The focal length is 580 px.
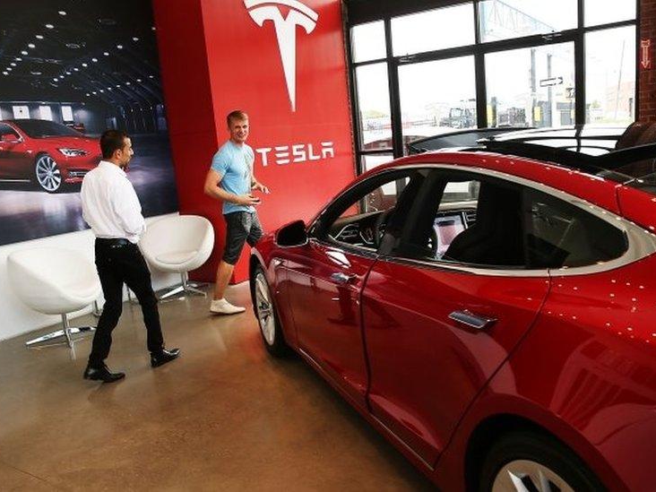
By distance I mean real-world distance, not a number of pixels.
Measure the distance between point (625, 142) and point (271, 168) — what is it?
4.65 m

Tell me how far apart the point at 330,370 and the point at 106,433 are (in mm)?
1278

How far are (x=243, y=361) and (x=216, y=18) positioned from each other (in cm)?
337

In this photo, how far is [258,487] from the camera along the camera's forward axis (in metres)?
2.41

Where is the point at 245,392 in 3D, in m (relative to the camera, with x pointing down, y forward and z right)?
(0.84, 3.33, -0.47)

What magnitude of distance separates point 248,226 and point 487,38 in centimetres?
379

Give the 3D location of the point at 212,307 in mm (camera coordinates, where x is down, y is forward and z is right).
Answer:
(518, 4904, -962)

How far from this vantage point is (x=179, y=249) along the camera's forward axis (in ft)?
18.6

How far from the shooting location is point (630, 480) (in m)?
1.14

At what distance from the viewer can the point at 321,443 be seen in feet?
8.80

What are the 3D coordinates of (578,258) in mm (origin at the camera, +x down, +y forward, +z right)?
(31, 1394, 612)

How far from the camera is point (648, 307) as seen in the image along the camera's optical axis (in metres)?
1.18

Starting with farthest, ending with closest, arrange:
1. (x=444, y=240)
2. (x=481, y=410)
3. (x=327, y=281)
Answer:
(x=327, y=281), (x=444, y=240), (x=481, y=410)

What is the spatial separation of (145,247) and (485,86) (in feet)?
13.9

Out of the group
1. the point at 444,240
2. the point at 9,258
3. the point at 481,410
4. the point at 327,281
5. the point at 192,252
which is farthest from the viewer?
the point at 192,252

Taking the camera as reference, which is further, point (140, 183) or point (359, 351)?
point (140, 183)

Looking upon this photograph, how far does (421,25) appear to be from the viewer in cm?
714

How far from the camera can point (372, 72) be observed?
7.66 m

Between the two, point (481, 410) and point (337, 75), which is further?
point (337, 75)

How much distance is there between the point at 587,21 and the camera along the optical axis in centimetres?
577

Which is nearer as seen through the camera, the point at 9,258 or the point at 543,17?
the point at 9,258

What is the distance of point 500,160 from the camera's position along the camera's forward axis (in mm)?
1751

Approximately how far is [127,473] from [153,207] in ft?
11.4
